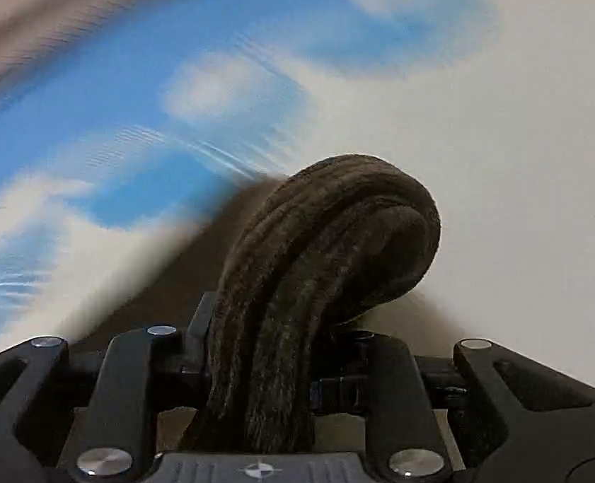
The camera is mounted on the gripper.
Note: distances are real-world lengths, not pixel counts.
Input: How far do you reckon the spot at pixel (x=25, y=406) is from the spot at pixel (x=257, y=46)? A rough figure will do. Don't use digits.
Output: Seven hundred thirty-eight millimetres.
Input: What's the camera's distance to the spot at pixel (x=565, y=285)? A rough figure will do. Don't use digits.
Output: Two hundred ninety millimetres.
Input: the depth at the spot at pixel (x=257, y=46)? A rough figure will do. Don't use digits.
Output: Seven hundred thirty-seven millimetres.
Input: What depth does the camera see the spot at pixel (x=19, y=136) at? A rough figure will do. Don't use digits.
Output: Seven hundred ninety millimetres.
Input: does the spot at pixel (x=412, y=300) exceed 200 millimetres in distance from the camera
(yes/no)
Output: Yes.
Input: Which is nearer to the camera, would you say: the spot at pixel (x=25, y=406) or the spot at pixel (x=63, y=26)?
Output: The spot at pixel (x=25, y=406).
